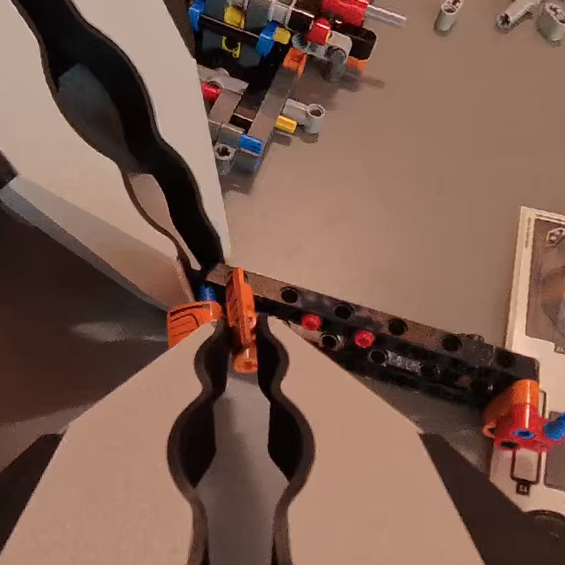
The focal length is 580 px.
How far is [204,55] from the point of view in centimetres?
24.7

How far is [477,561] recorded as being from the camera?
0.070 meters

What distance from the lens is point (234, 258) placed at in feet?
0.667

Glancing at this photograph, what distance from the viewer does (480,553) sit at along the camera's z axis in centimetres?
7.2

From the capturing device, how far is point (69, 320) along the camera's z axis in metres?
0.180

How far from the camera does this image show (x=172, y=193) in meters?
0.171
